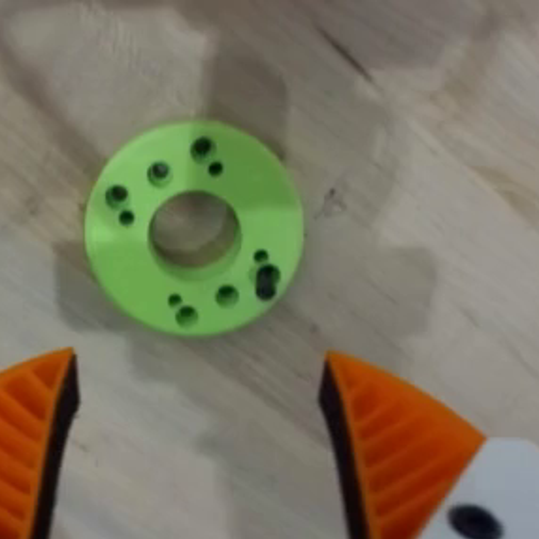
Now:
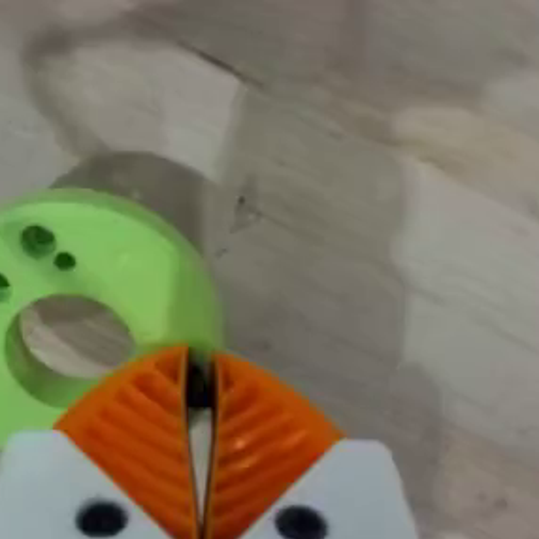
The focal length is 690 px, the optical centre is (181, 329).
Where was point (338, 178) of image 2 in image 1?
[423, 191]
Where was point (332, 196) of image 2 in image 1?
[413, 207]
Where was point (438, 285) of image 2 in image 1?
[480, 305]
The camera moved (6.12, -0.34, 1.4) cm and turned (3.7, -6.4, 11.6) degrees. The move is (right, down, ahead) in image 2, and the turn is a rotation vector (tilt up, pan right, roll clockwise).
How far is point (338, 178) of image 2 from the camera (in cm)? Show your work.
Match in image 1: (423, 191)
Lens distortion: small
Corrected for the turn = (423, 191) rotated by (-3.7, 6.4, -11.6) degrees = (479, 177)
Disparity in x = 479 - 338 = 141 px
Pixels from centre = 479 - 181 = 298 px
Depth = (focal length * move right - pixels from centre * move ahead) / disparity = (690 * 6.12 - 298 * 1.4) / 141 = (4222.8 - 417.2) / 141 = 3805.6 / 141 = 27.0 cm
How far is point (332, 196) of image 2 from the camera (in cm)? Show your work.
Match in image 1: (413, 207)
Lens distortion: small
Corrected for the turn = (413, 207) rotated by (-3.7, 6.4, -11.6) degrees = (472, 195)
Disparity in x = 472 - 332 = 140 px
Pixels from centre = 472 - 181 = 291 px
Depth = (focal length * move right - pixels from centre * move ahead) / disparity = (690 * 6.12 - 291 * 1.4) / 140 = (4222.8 - 407.4) / 140 = 3815.4 / 140 = 27.3 cm
